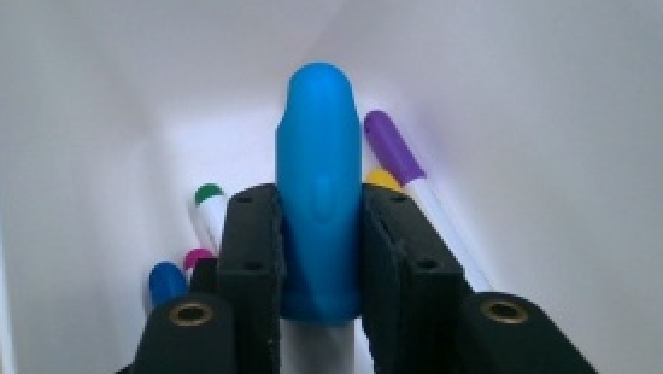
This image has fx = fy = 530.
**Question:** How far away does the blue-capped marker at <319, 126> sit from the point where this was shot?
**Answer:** Seen from the camera, the blue-capped marker at <319, 126> lies at a depth of 4.1 inches.

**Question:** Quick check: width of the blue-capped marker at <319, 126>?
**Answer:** The estimated width of the blue-capped marker at <319, 126> is 0.6 inches.

